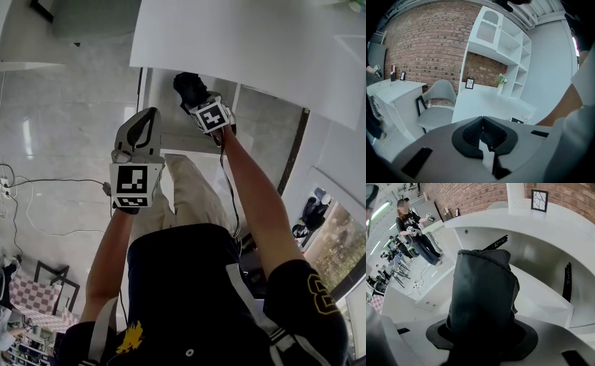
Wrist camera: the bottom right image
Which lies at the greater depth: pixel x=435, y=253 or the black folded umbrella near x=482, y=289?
Pixel x=435, y=253 is more distant.
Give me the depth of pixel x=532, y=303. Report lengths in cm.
Approximately 15.6 cm.
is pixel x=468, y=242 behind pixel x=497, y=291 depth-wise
yes
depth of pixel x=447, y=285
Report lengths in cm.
It's about 21.8 cm away.
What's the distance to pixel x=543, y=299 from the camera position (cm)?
12.0 cm or so.
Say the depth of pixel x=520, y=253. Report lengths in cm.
Roughly 54.4 cm.
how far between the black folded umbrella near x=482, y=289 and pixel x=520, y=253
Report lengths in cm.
Around 63.8 cm, point to point.
